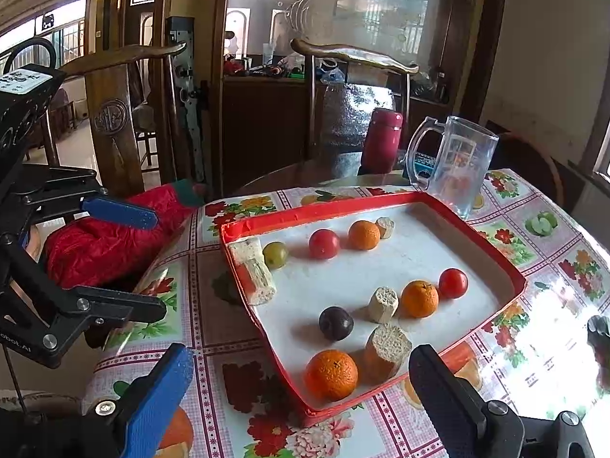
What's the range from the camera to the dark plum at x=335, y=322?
approx. 21.9 cm
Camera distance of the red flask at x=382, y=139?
approx. 53.1 cm
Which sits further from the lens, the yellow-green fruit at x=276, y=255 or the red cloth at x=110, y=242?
the red cloth
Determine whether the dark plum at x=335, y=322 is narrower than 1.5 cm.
no
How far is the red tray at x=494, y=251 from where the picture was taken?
approx. 30.8 cm
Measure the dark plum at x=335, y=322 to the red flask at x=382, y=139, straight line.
approx. 44.8 cm
